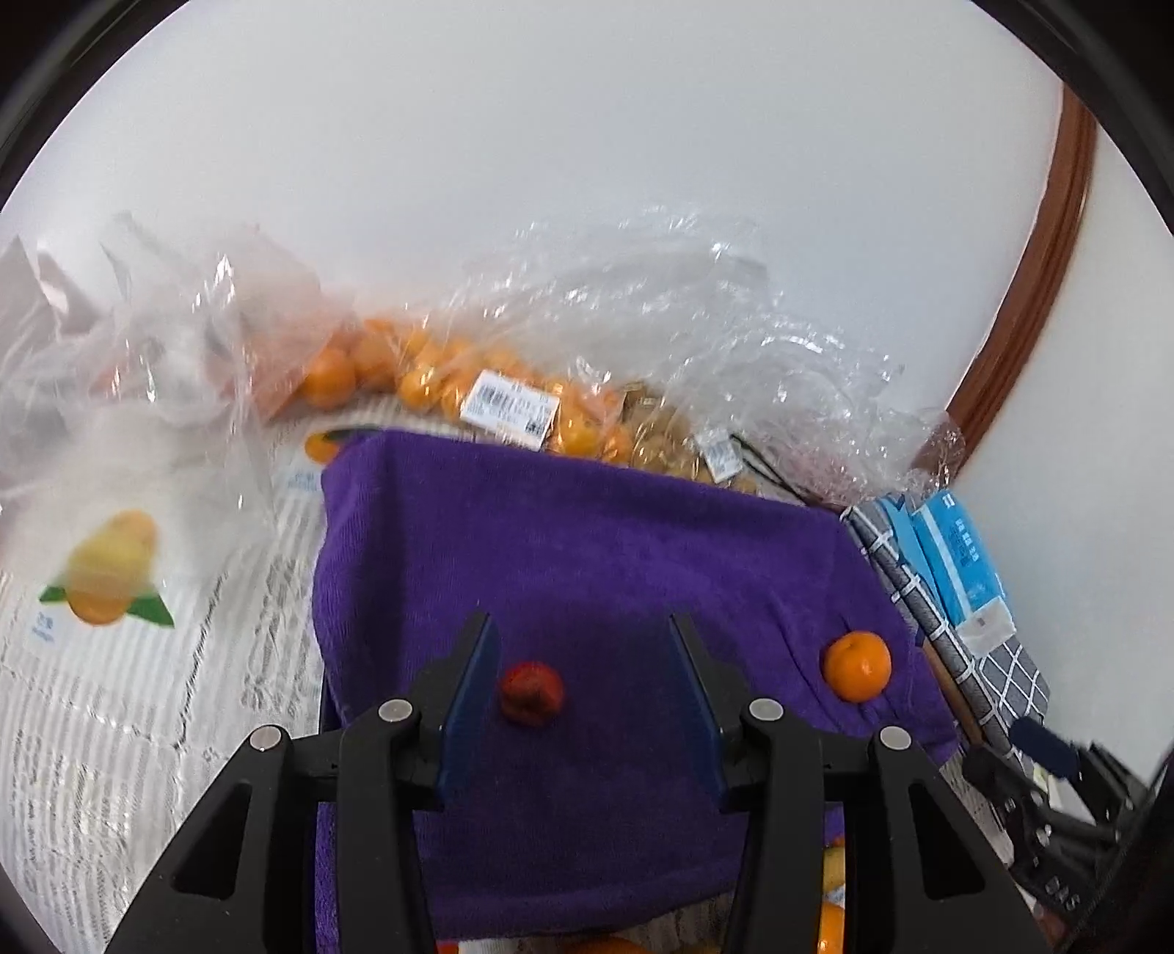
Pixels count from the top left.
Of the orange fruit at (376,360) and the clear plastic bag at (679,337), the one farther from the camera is the clear plastic bag.
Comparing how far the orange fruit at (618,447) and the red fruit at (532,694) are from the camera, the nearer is the red fruit.
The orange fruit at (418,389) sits 27.7 centimetres from the camera.
